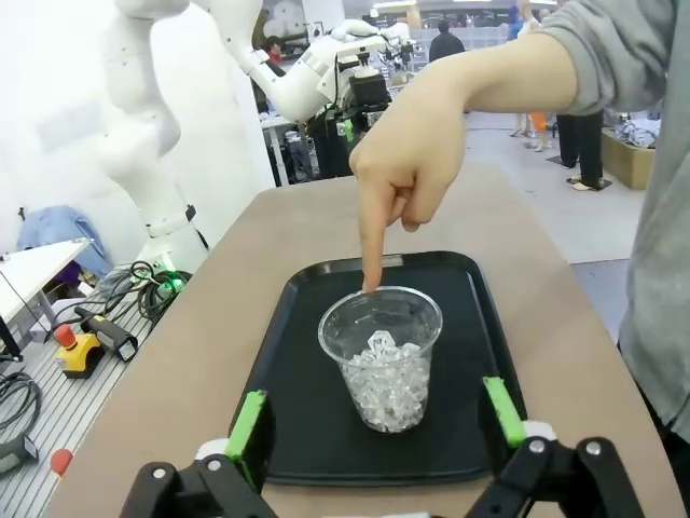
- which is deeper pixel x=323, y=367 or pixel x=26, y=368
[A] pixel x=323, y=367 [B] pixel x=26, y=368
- B
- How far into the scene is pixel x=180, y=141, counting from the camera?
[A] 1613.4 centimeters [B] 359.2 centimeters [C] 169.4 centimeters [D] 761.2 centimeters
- C
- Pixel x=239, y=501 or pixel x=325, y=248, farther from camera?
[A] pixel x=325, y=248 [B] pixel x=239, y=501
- A
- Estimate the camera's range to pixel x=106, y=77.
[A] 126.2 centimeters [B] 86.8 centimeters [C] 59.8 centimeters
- C
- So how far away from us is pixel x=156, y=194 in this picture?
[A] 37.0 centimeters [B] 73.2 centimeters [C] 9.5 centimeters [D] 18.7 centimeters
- B
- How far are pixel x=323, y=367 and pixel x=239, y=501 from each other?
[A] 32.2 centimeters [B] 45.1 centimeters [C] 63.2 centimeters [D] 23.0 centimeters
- A
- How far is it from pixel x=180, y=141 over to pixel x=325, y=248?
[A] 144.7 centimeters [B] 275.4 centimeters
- A
